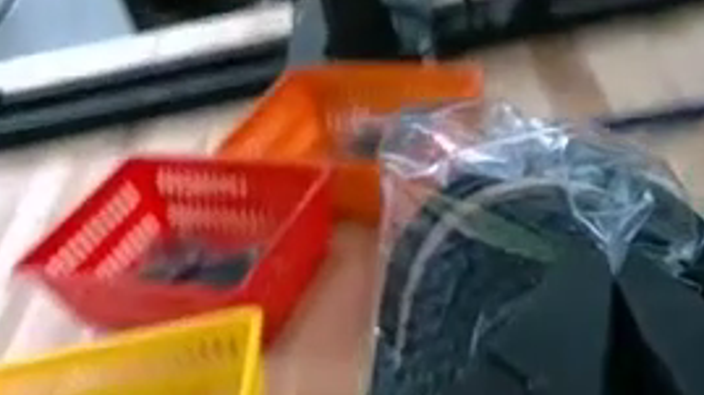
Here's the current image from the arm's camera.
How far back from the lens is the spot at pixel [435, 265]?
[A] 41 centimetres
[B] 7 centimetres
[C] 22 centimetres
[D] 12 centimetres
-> [D]
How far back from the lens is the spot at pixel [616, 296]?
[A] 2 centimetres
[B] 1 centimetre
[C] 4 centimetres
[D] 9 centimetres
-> [D]
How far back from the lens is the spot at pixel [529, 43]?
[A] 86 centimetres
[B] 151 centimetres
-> [A]
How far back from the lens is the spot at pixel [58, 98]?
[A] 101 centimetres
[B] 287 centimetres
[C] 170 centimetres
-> [A]
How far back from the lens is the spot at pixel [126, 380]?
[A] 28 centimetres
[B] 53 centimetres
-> [B]
